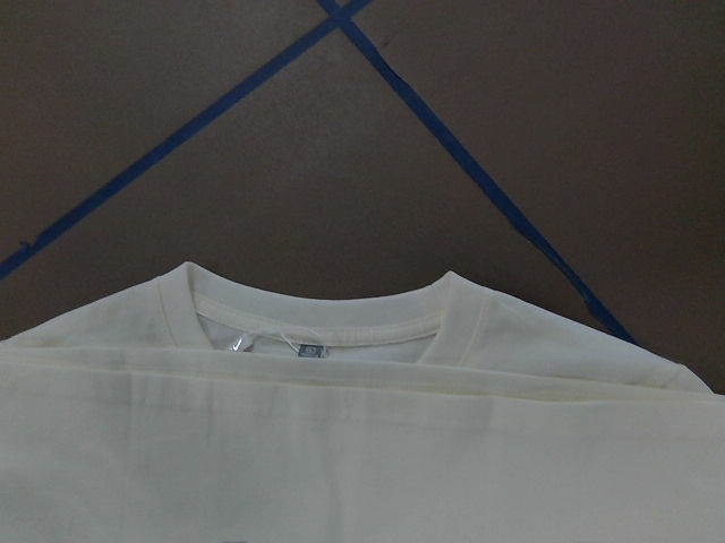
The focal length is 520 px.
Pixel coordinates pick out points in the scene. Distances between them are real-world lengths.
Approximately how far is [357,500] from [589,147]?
0.852 ft

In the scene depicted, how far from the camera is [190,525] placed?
0.306 meters

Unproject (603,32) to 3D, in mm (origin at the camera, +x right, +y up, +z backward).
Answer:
(159, 159, -348)

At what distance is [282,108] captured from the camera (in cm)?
35.6

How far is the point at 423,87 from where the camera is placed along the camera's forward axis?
1.150 feet

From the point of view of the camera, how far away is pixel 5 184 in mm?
361

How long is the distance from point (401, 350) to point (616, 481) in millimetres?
138

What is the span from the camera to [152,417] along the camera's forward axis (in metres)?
0.317

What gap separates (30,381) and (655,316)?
0.386 meters

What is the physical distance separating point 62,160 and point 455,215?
0.271m

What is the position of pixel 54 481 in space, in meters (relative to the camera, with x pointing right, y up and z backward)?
(-0.188, -0.129, -0.317)

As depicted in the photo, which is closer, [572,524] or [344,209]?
[572,524]

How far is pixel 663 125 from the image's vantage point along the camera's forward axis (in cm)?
33.2

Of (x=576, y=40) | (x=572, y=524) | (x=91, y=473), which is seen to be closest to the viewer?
(x=572, y=524)

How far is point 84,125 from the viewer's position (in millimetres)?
365

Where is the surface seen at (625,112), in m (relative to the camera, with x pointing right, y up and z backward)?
(0.168, 0.101, -0.336)

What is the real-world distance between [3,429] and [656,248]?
41.8cm

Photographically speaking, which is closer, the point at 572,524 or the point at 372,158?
the point at 572,524

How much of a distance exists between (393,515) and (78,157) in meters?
0.311

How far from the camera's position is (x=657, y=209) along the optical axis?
0.322 m

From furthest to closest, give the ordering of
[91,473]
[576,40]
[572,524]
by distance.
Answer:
[576,40] > [91,473] > [572,524]

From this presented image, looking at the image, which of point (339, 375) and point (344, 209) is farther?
point (344, 209)

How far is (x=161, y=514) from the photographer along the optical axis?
0.308 metres
